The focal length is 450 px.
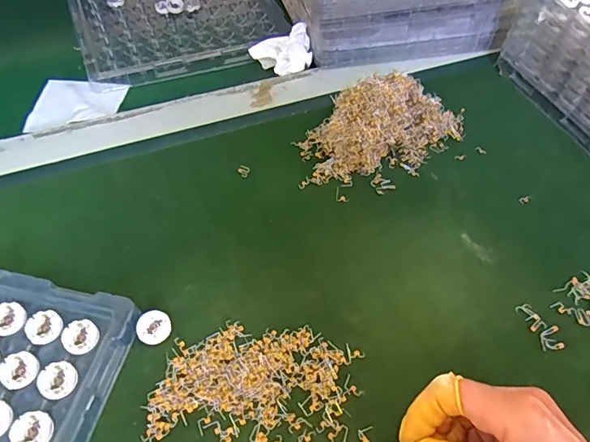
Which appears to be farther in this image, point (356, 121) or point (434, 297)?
point (356, 121)

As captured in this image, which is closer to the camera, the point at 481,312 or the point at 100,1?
the point at 481,312

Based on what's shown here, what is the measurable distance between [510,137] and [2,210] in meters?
0.486

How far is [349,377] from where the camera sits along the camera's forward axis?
31.8 centimetres

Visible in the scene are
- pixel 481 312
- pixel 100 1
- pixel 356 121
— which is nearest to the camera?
pixel 481 312

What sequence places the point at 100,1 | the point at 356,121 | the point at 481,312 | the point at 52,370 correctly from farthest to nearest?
the point at 100,1 → the point at 356,121 → the point at 481,312 → the point at 52,370

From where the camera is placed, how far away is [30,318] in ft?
1.050

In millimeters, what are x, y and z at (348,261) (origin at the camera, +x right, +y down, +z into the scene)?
(44, 33, 378)

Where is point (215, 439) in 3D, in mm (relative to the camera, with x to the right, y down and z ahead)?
(-50, 139, 290)

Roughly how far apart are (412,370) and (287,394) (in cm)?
9.1

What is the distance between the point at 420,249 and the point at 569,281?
0.122m

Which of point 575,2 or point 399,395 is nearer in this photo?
point 399,395

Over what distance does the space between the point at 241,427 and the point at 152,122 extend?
311 millimetres

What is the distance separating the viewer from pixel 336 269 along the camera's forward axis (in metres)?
0.372

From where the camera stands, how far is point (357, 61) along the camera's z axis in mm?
544

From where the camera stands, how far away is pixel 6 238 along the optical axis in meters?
0.362

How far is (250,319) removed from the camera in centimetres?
34.1

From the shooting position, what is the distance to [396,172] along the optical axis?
0.435 m

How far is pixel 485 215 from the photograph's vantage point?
0.409 meters

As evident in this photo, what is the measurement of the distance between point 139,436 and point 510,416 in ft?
0.718

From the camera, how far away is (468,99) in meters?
0.505

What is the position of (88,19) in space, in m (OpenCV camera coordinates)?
(-0.267, -0.261, 0.589)

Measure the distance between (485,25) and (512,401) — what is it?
465mm
